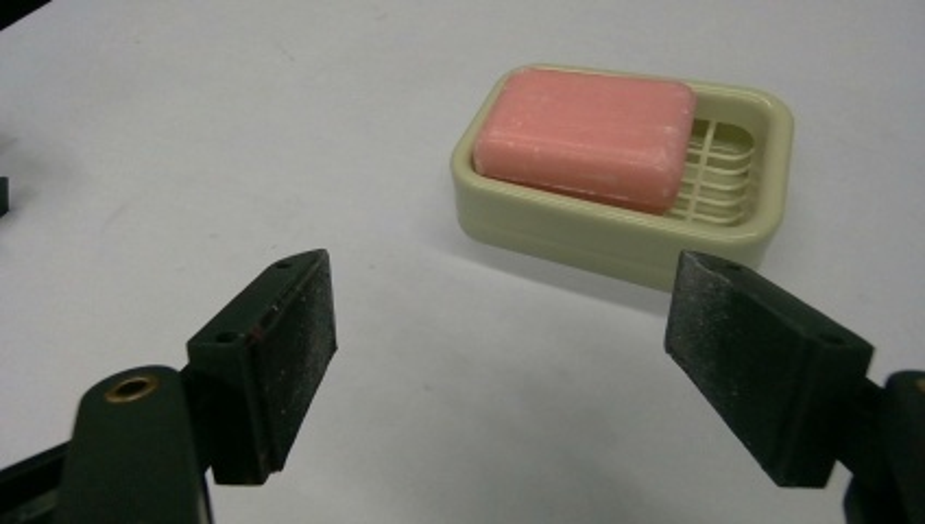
How big is the pink soap @ (x=585, y=134) along its longest side (mm)? Use a full sentence.
Answer: The longest visible dimension of the pink soap @ (x=585, y=134) is 72 millimeters.
the depth at the pink soap @ (x=585, y=134) (mm)? Use a full sentence.
Answer: The estimated depth of the pink soap @ (x=585, y=134) from the camera is 171 millimeters.
What is the direct line distance between the soap dish @ (x=620, y=243) and the pink soap @ (x=585, y=134) (mm)? Use a full sentence.
Answer: The soap dish @ (x=620, y=243) and the pink soap @ (x=585, y=134) sit about 41 millimeters from each other.
